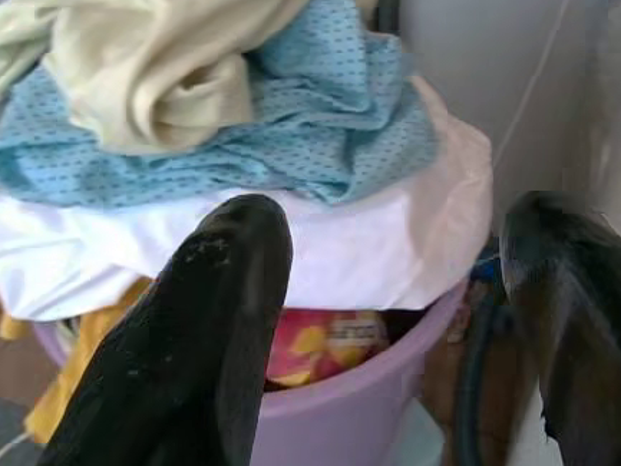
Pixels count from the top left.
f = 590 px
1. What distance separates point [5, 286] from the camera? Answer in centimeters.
42.5 cm
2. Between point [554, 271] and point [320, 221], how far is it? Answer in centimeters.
29.3 cm
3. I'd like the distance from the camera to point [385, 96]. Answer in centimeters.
36.8 cm
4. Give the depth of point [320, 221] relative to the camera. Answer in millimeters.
370 mm
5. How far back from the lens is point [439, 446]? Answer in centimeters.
66.6 cm
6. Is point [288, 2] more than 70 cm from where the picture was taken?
No
